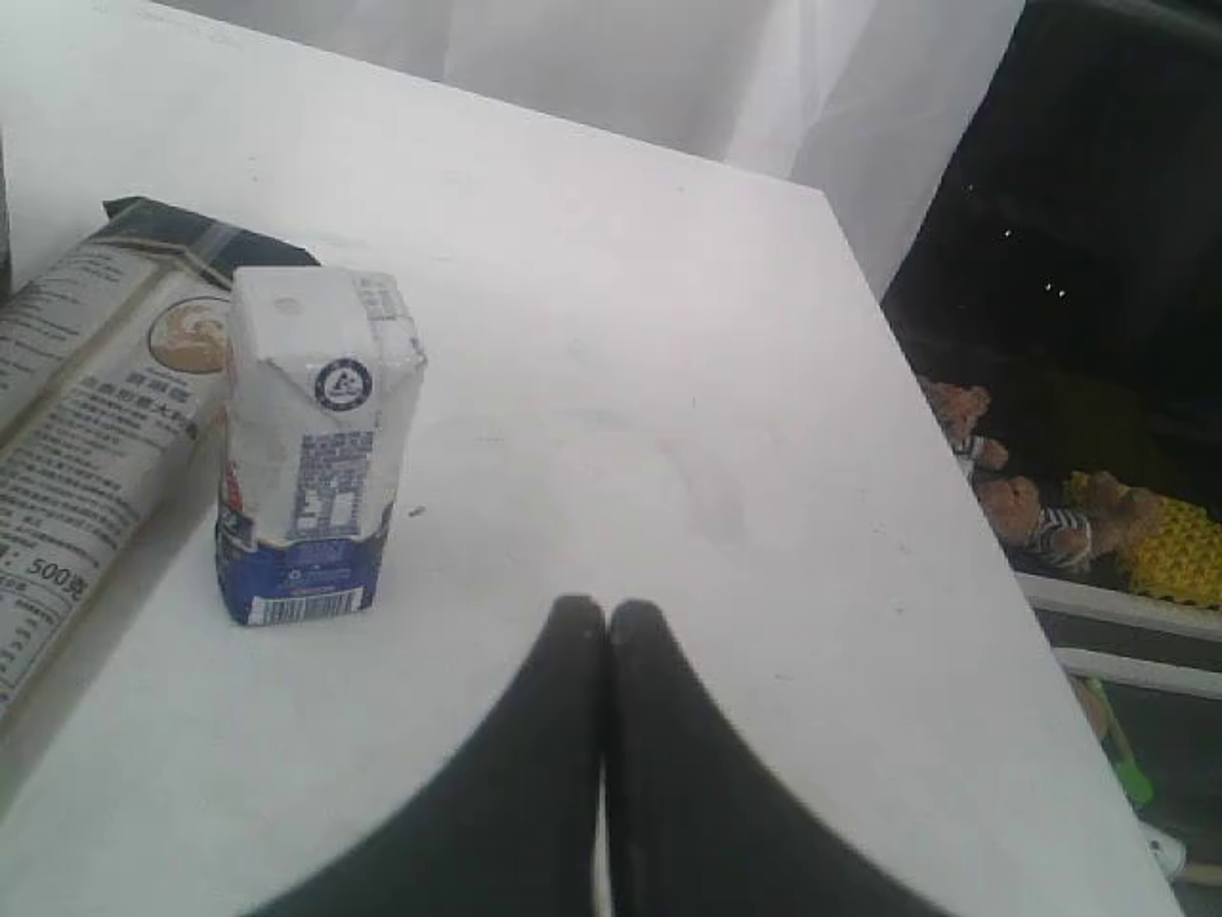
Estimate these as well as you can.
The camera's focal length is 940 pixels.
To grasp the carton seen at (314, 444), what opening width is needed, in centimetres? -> 4.6 cm
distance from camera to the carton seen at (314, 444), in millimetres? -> 248 mm
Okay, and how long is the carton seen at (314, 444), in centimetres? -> 10.9 cm
